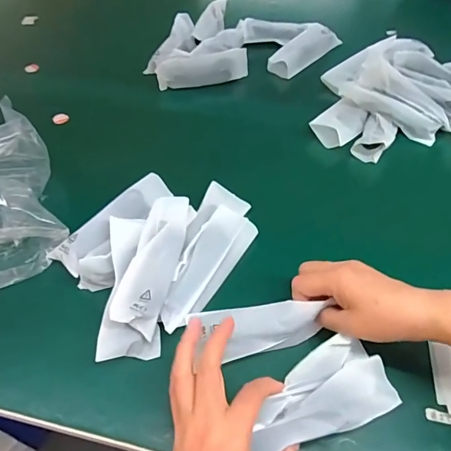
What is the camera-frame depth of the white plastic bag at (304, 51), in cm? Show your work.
Edge pixels: (269, 71), (330, 29)
Real size parallel to the image plane ≈ 13.1 cm
Size in pixels = √((330 − 269)² + (71 − 29)²) = 74 px
Focal length ≈ 410 px
Distance = focal length × real size ÷ size in pixels = 410 × 13.1 ÷ 74 = 72.6 cm
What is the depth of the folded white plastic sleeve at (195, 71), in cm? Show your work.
Edge pixels: (156, 75), (247, 63)
Real size parallel to the image plane ≈ 15.3 cm
Size in pixels = √((247 − 156)² + (75 − 63)²) = 92 px
Distance = focal length × real size ÷ size in pixels = 410 × 15.3 ÷ 92 = 68.2 cm
